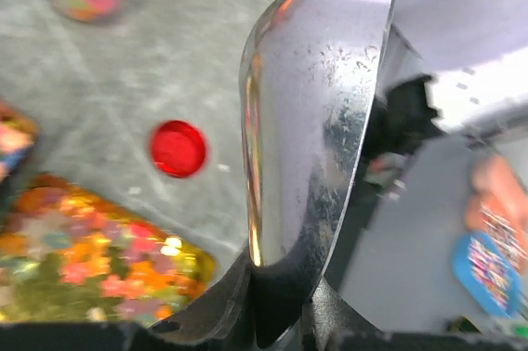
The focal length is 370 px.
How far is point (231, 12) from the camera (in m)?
0.482
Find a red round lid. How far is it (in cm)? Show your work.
Location: (178, 146)
Opposite edges: (153, 136), (203, 161)
Apparent size = sqrt((203 - 153)^2 + (161 - 136)^2) = 56 px
Real size ≈ 5.9 cm
Distance = focal length * real size / apparent size = 370 * 5.9 / 56 = 39.0 cm
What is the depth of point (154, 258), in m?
0.359
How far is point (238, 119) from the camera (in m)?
0.458
